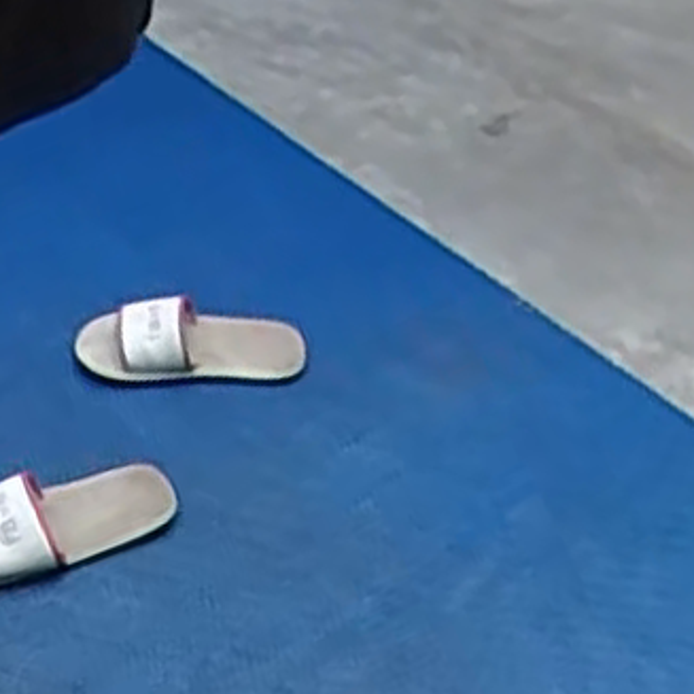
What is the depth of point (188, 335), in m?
1.58
